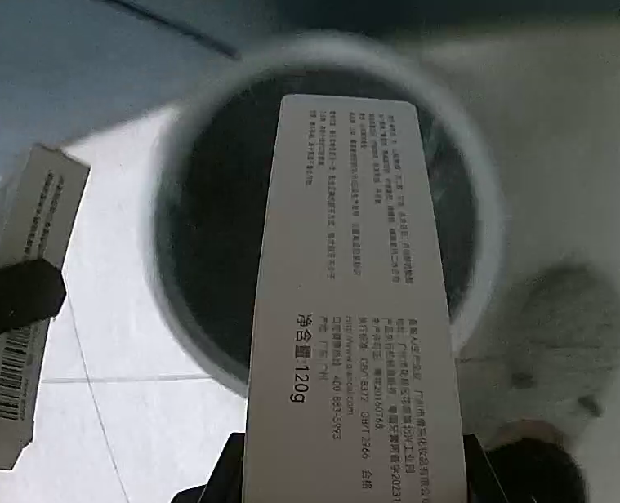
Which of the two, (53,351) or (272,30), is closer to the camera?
(272,30)

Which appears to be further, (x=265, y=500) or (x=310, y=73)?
(x=310, y=73)

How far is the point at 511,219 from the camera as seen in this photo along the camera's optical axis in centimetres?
47.5

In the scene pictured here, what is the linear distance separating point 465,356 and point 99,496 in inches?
25.30

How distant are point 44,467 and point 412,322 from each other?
0.919m

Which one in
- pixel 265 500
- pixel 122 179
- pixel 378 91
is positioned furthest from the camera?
pixel 122 179

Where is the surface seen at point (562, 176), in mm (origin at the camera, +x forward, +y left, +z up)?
(451, -246, 80)

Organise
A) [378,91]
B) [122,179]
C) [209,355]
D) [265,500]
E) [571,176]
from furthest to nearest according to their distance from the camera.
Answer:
[122,179], [571,176], [209,355], [378,91], [265,500]

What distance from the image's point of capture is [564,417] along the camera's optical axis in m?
0.470

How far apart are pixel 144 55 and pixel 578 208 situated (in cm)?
42.8

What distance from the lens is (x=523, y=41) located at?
0.446 metres

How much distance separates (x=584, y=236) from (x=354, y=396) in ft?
1.460

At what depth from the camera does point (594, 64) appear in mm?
425

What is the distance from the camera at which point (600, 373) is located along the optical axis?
45.3cm

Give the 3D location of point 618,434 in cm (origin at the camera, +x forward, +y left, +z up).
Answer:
(44.8, -33.6, -19.1)

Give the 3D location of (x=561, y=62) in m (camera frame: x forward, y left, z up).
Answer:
(0.436, -0.244, 0.198)

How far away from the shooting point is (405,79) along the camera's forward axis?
257 mm

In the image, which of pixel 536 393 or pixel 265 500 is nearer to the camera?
pixel 265 500

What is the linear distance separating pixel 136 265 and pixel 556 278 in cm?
50.2

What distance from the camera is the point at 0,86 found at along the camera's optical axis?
348 mm

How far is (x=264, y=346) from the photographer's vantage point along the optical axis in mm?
98

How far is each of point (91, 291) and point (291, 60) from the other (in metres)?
0.501

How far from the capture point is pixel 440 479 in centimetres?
8.4
